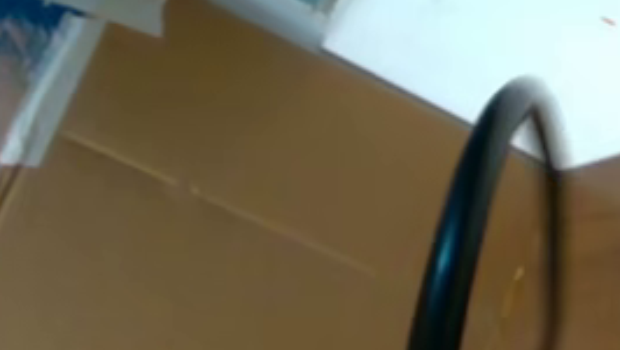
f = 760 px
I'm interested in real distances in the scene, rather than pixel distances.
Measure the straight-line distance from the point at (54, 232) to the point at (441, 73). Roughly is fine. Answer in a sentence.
Between the point at (54, 232) and the point at (441, 73), the distance is 46 centimeters.
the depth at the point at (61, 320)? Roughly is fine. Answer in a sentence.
The estimated depth of the point at (61, 320) from the camera is 83 centimeters.
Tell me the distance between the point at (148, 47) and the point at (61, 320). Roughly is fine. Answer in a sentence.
The segment joining the point at (148, 47) and the point at (61, 320) has a length of 32 centimeters.
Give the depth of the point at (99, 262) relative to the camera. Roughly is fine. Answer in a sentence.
The depth of the point at (99, 262) is 85 centimeters.
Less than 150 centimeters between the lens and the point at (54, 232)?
yes
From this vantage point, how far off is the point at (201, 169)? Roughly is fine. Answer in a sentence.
The point at (201, 169) lies at roughly 88 centimeters from the camera.
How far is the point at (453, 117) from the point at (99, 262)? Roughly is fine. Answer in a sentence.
The distance from the point at (453, 117) to the point at (99, 262) is 45 centimeters.
